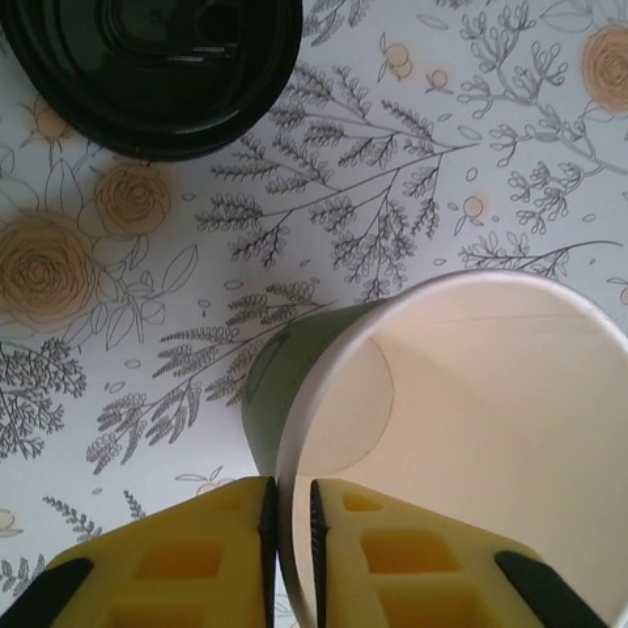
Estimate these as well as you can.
1. If this photo is mirrored horizontally, which side of the top paper cup will the black lid be on, right or left?
Right.
2. Turned upside down, would this picture show the top paper cup on the gripper's right?
No.
3. To get the black lid centred in the shot as soon as possible, should the camera turn right or left?
Left.
